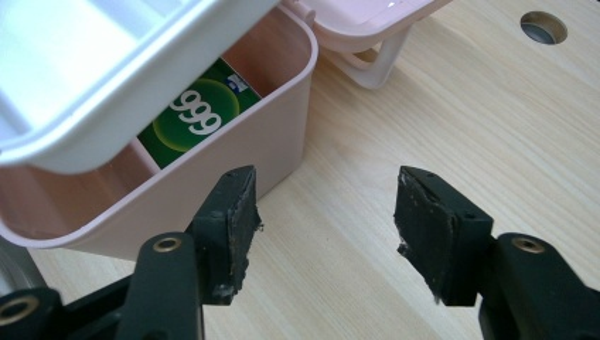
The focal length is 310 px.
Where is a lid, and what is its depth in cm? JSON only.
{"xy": [78, 111], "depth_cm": 9.8}
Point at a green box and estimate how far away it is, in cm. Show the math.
Pixel: (220, 95)
Edge pixels: (147, 148), (241, 78)
Size in the image = √((241 - 147)² + (148 - 78)²) = 117 px
Physical size ≈ 7.3 cm
Distance from the camera = focal length · physical size / size in the image = 310 · 7.3 / 117 = 19.3 cm
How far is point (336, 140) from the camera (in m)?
0.274
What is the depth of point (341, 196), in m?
0.254
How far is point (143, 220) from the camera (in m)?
0.138
